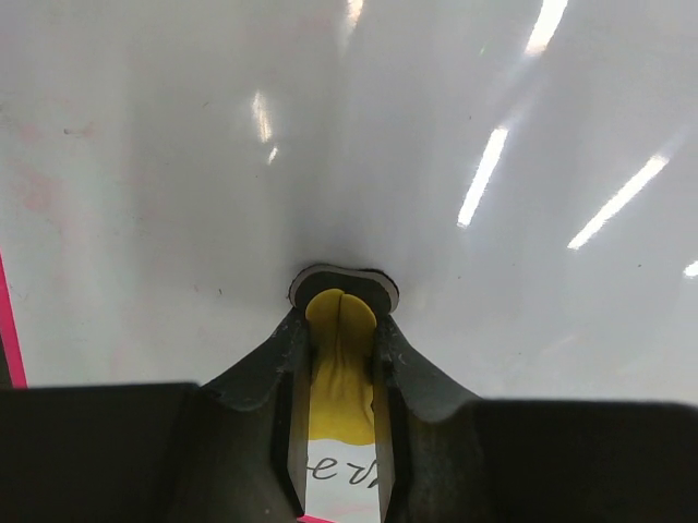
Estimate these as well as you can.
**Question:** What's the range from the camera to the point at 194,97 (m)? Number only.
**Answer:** 0.11

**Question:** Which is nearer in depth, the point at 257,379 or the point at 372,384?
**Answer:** point at 257,379

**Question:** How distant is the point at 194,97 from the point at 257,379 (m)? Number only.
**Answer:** 0.08

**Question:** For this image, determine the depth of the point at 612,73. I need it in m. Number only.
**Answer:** 0.10

